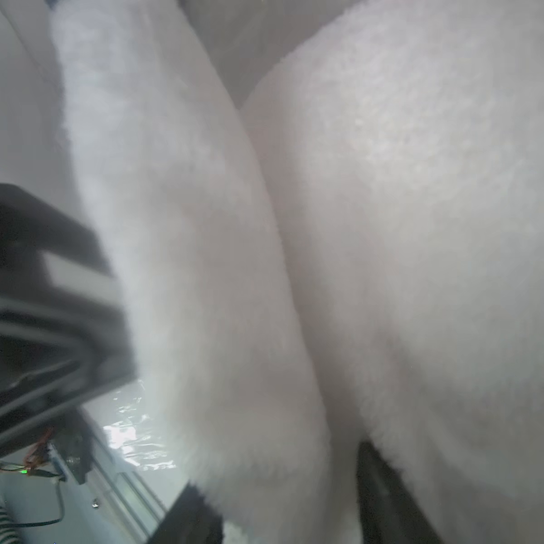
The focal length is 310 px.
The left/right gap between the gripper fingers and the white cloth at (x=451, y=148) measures 1.4 inches right.
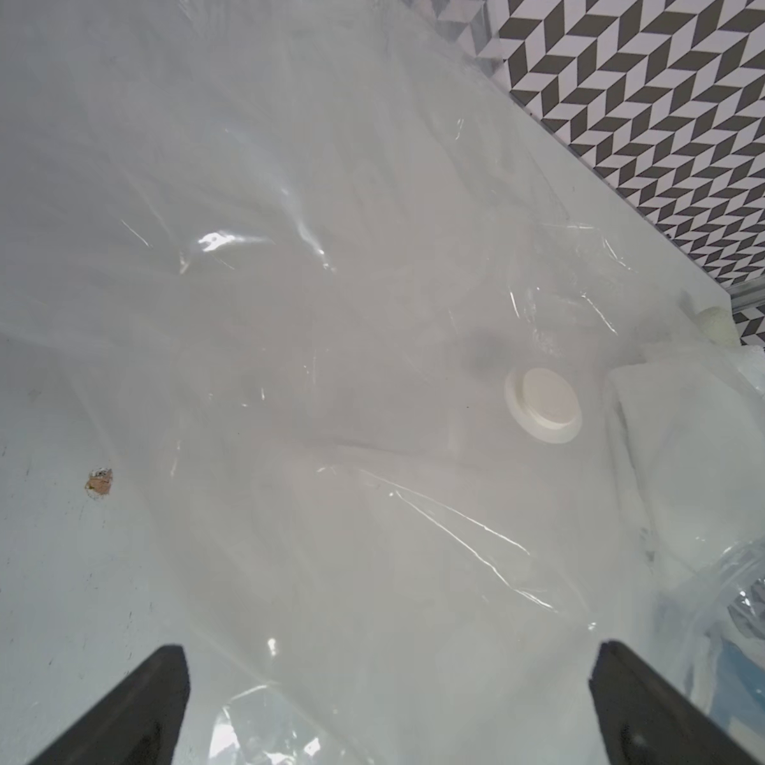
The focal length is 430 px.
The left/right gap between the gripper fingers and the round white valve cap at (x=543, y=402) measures 6.5 inches right.
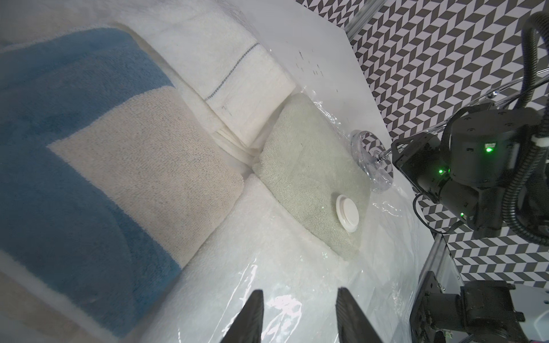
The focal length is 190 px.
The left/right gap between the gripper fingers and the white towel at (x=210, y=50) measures 3.5 inches left.
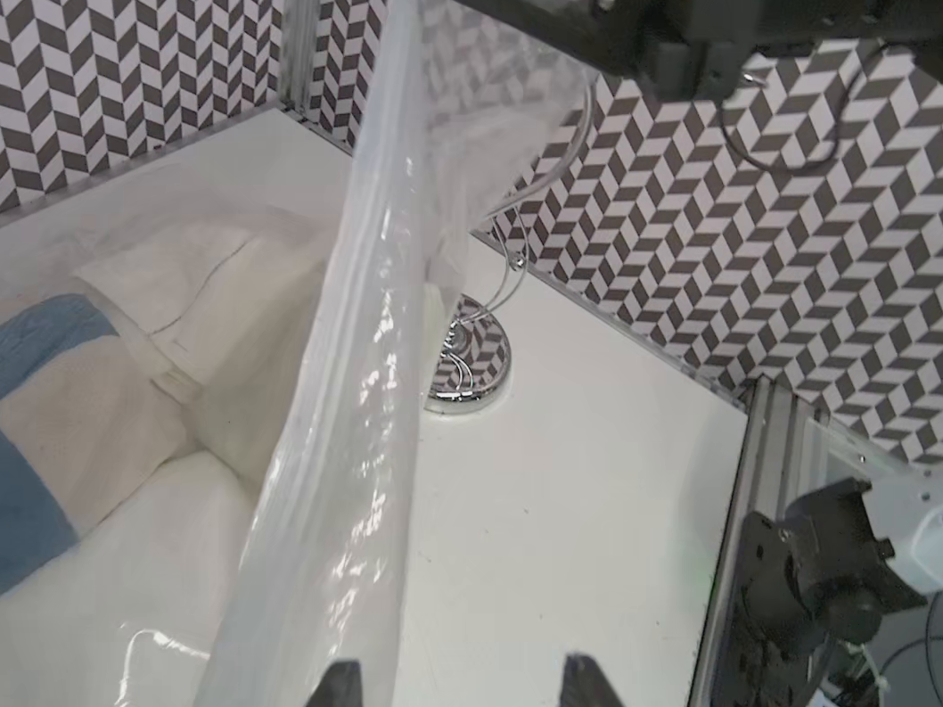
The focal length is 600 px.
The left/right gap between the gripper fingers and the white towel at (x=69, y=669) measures 8.0 inches left.
